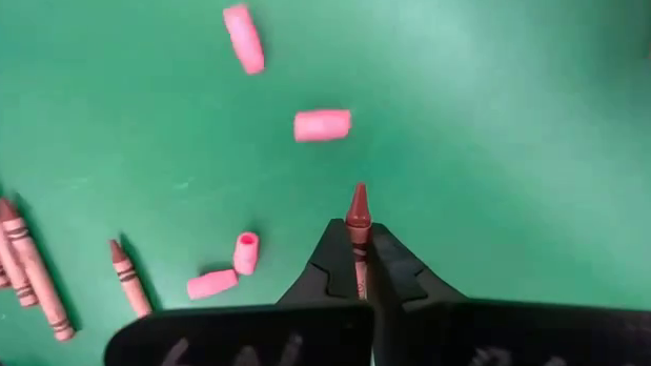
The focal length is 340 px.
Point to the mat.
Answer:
(491,107)

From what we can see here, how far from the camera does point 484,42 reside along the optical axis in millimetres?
155

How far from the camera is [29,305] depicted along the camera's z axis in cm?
20.2

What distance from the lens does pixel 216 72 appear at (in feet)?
0.574

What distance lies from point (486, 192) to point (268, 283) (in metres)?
0.130

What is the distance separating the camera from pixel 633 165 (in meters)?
0.159

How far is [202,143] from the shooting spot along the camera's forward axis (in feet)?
0.609

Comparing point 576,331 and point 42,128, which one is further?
point 42,128

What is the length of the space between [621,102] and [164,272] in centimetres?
25.8

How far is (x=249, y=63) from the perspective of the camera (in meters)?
0.158

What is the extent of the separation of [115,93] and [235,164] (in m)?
0.077

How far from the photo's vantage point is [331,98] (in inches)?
6.69

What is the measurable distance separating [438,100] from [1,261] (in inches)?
10.17

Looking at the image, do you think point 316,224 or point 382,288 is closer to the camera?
point 382,288

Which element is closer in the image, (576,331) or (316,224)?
(576,331)

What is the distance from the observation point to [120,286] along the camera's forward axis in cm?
21.4

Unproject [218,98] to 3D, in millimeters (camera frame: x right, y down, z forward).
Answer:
(-56, -44, 178)

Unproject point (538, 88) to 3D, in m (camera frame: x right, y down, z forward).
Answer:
(0.099, -0.044, 0.156)

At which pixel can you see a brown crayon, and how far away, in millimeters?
(357, 211), 104 millimeters
